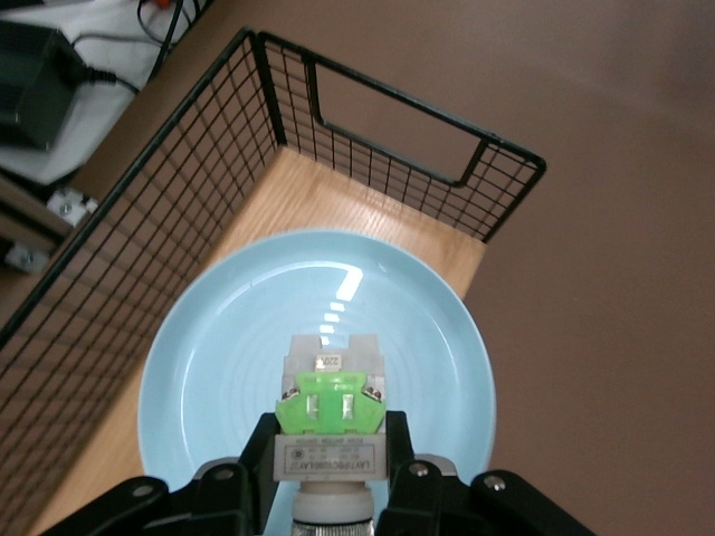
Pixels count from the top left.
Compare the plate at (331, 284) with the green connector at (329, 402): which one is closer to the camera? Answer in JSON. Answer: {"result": "green connector"}
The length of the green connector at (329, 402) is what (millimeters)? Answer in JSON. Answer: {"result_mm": 35}
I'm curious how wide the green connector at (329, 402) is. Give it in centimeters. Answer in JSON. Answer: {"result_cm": 2.0}
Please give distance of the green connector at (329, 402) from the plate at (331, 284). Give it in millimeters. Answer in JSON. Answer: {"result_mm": 121}
